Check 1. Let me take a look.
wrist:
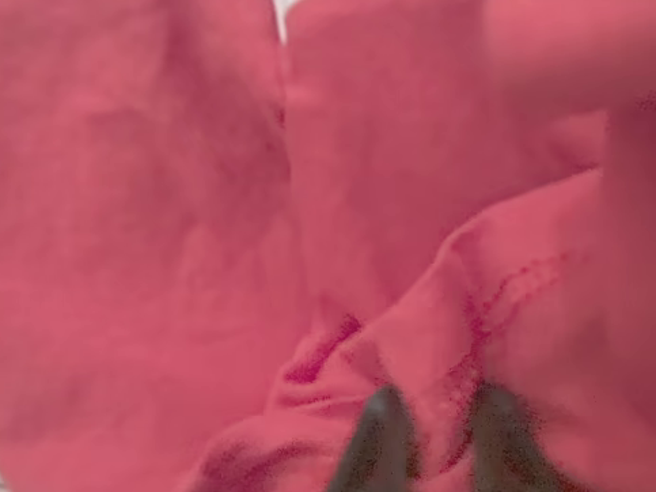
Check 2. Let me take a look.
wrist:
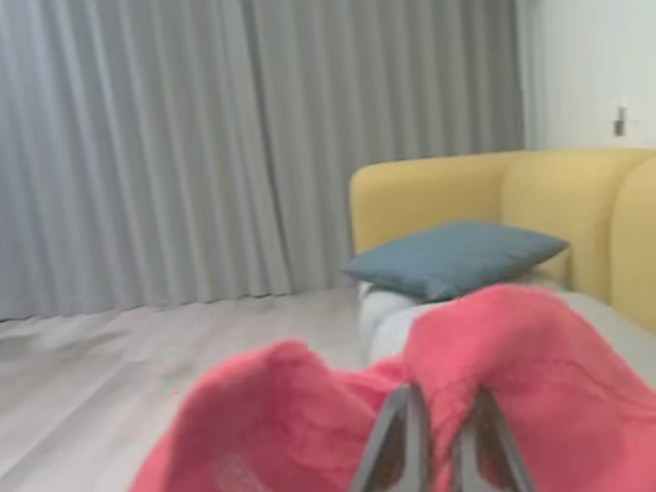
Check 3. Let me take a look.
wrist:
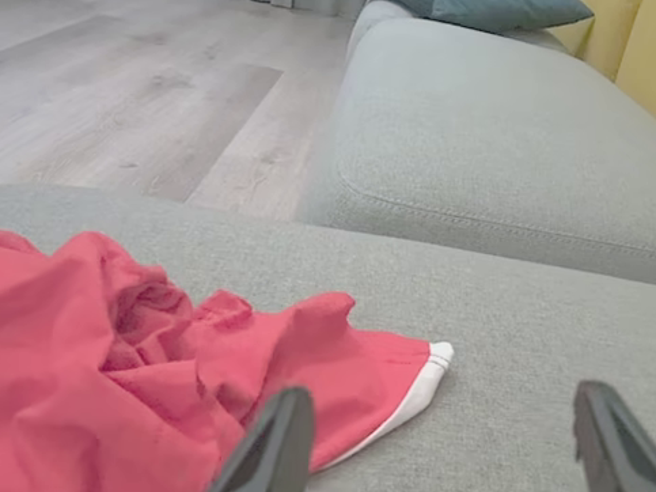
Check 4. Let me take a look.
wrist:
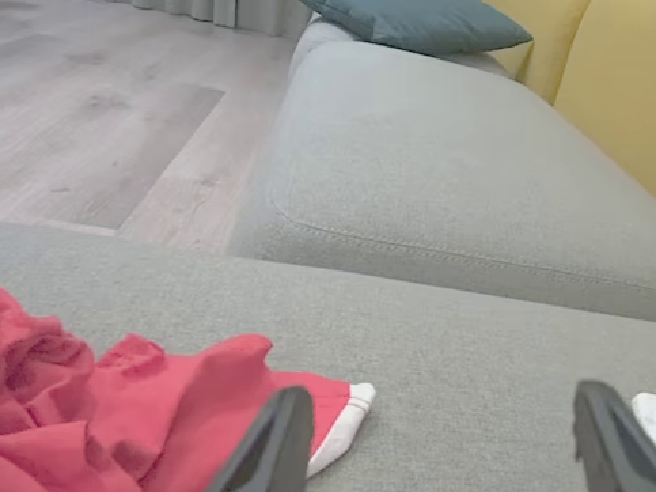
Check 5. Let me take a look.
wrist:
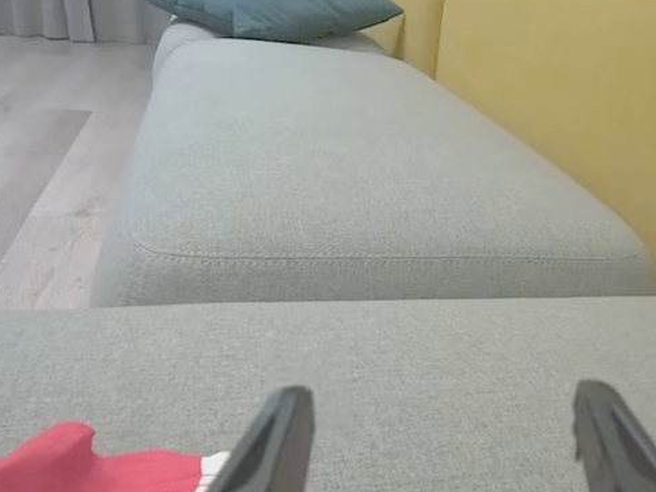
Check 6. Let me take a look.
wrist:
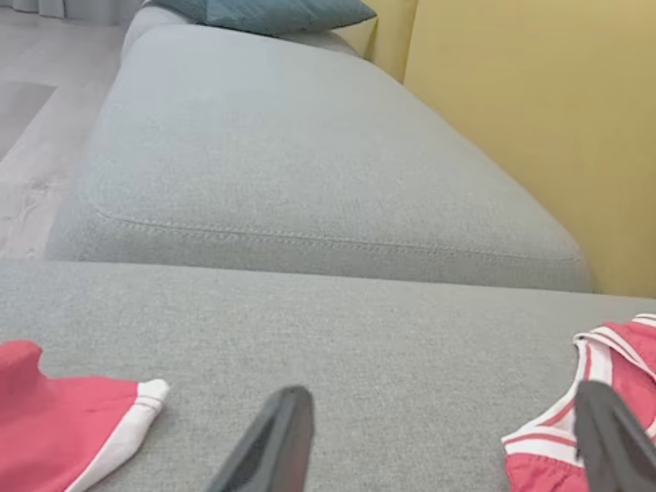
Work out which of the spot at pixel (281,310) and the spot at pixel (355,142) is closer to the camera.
The spot at pixel (281,310).
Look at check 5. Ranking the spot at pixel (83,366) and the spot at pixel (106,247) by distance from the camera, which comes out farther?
The spot at pixel (106,247).
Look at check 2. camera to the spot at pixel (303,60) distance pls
3726 millimeters.
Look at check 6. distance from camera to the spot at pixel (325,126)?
870 millimeters.
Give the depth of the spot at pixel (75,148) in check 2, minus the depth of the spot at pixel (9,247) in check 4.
3360 millimeters.
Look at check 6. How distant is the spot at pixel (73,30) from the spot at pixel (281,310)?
3198 millimeters.
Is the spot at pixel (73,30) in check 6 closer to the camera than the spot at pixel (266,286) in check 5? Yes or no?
No.
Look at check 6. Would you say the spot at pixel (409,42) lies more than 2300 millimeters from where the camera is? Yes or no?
No.
